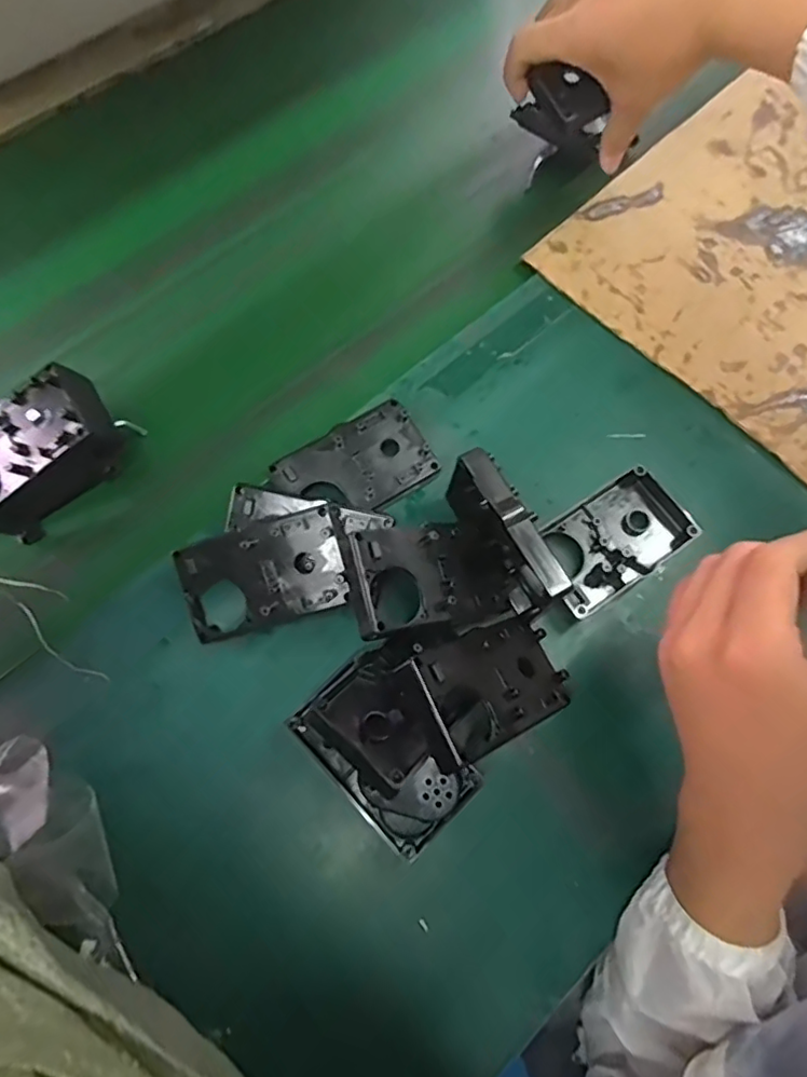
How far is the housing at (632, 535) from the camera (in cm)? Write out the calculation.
Endpoints: (563, 604), (689, 514)
True size ≈ 9.8 cm
Size in the image = √((689 - 563)² + (604 - 514)²) = 155 px
Focal length ≈ 620 px
Distance from the camera = focal length · true size / size in the image = 620 · 9.8 / 155 = 39.2 cm
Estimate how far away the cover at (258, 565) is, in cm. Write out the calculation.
Endpoints: (185, 599), (339, 552)
True size ≈ 9.5 cm
Size in the image = √((339 - 185)² + (599 - 552)²) = 161 px
Distance from the camera = focal length · true size / size in the image = 620 · 9.5 / 161 = 36.6 cm
